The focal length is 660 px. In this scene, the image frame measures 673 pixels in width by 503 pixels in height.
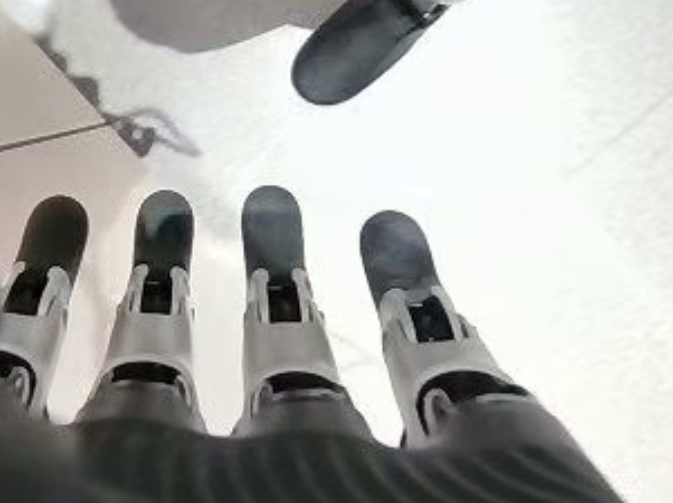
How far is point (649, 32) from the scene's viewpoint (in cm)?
59.2

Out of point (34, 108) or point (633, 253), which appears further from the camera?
point (633, 253)

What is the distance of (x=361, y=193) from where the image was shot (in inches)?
22.04

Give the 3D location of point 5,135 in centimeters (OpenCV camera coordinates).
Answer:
(-15.2, -5.5, 28.4)

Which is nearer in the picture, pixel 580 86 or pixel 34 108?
pixel 34 108

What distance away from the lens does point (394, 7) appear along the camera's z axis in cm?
51.8

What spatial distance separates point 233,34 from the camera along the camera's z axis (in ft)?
1.71

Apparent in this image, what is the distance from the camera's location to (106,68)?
1.660ft

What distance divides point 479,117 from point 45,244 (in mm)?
496

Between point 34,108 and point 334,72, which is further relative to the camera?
point 334,72

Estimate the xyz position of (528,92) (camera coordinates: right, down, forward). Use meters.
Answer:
(0.147, -0.127, 0.580)

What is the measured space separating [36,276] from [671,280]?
1.927 feet

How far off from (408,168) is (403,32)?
107 millimetres

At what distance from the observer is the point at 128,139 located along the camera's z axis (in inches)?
20.45

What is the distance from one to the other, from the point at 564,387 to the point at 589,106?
22.6 centimetres

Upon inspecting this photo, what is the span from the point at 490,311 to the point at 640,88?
0.21 metres

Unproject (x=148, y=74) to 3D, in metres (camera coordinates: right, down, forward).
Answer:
(-0.148, -0.143, 0.513)

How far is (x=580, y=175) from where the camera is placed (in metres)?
0.59

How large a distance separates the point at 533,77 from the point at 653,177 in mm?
123

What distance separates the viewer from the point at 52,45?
0.50 m

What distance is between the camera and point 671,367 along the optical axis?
0.61 m
